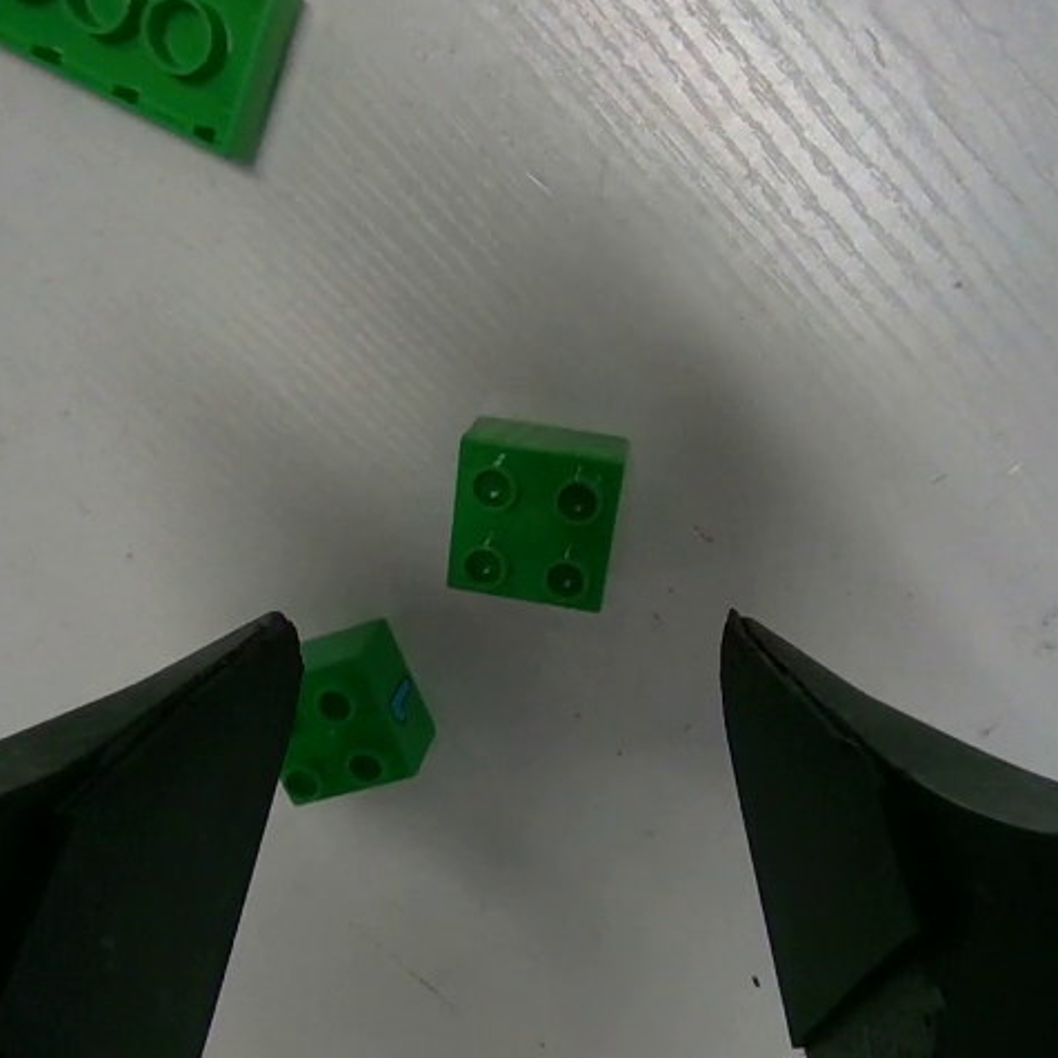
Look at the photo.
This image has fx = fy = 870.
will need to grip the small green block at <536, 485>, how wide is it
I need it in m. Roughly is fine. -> 0.03 m
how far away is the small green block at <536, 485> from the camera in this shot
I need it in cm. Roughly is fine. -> 17 cm
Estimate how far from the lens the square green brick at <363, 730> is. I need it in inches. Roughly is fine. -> 7 in
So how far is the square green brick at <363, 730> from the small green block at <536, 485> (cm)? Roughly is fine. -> 7 cm
